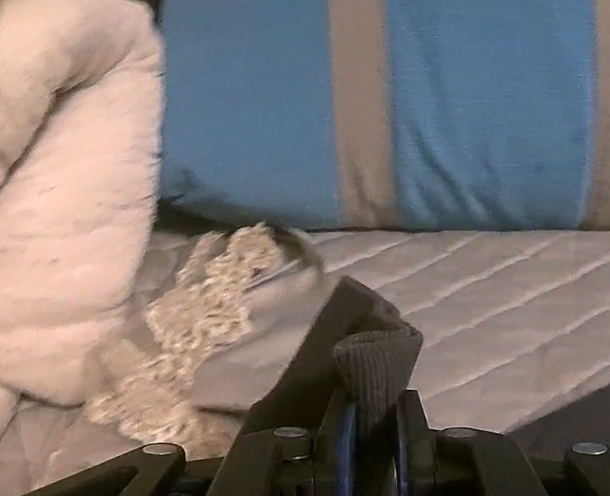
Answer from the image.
[request] how much farther is the cuff @ <376, 368> compared to the surface at <407, 442>
Answer in centimeters. Leave out the unit.
[reply] 2.4
[request] Say the depth of the surface at <373, 440>. Answer in centimeters. Leave out the unit.
[reply] 12.1
[request] Range to the surface at <369, 172> (centimeters)? Leave out the unit.
[reply] 42.7
[request] What distance separates the surface at <261, 467> from the camera (centimeters)? Leave out the unit.
[reply] 8.6
[request] For this image, determine the depth of the surface at <539, 442>. Answer in centimeters. Leave out the unit.
[reply] 26.1
[request] Could you work out the distance between the cuff @ <376, 368> and the surface at <373, 440> (centimeters)? Leave out the unit.
[reply] 1.6
[request] Taking 56 centimeters as the threshold, is the surface at <261, 109> beyond it from the camera? (Y/N)
[reply] N
[request] Please compute the straight-line distance between the surface at <261, 467> and the surface at <539, 442>. Answer in centimeters. Leave out the unit.
[reply] 22.1
